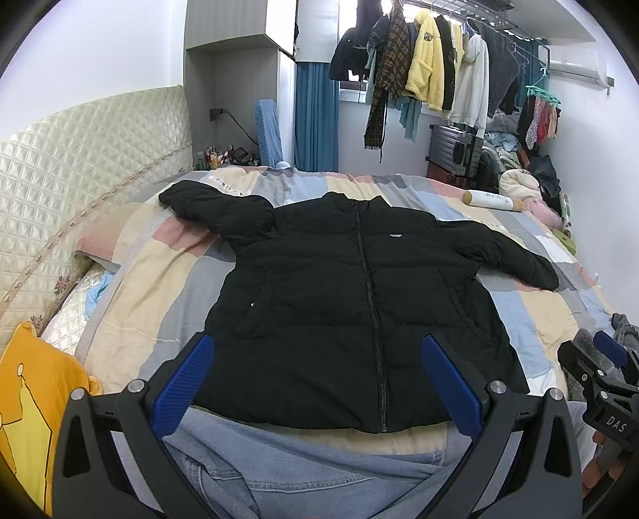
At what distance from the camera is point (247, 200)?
2.048ft

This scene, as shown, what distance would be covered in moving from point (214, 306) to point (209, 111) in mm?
1432

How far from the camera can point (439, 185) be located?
3.521 ft

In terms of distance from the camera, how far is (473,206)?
0.915 metres

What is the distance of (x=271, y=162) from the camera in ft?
4.124

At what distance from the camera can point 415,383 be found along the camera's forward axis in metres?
0.280

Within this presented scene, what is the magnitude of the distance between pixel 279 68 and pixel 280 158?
624 millimetres

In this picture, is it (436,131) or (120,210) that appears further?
(436,131)

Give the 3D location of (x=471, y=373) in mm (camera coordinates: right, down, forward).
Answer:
(57, 41, 70)

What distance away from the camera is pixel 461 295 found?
45.7 centimetres

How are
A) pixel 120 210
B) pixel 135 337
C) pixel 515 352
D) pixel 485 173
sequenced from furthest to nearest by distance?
1. pixel 485 173
2. pixel 120 210
3. pixel 135 337
4. pixel 515 352

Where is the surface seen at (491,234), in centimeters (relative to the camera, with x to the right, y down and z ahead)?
(50.3, -8.1, 56.9)

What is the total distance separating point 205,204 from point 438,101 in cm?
135.8

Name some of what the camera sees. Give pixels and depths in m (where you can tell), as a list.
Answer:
- rack (514, 31)
- yellow pillow (36, 407)
- quilted headboard (80, 159)
- black puffer jacket (339, 287): 0.438 m
- patchwork bed cover (151, 279): 0.475 m

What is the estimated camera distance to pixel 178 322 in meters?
0.403

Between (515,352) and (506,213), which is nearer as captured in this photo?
(515,352)

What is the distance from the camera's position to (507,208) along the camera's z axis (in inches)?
36.21

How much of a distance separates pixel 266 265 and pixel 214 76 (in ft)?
4.947
